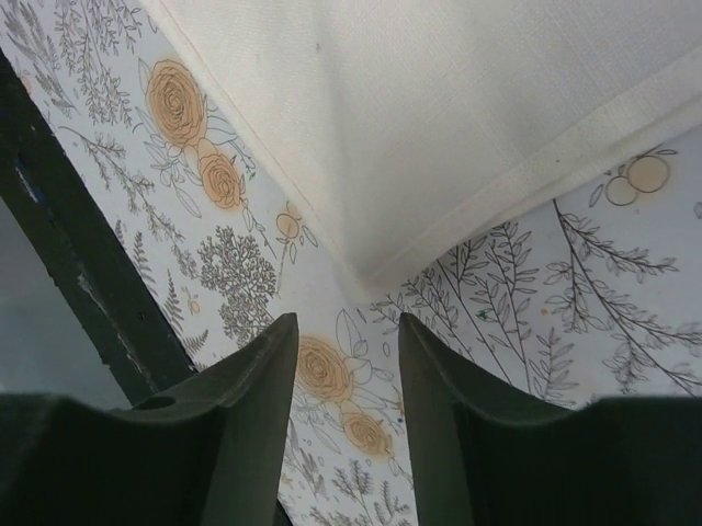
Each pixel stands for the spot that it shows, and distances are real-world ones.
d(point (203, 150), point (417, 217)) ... 4.4 inches
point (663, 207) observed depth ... 4.7 inches
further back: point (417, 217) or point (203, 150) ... point (203, 150)
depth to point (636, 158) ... 4.6 inches
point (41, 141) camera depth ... 11.1 inches
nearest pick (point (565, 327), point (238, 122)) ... point (565, 327)
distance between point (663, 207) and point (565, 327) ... 1.9 inches
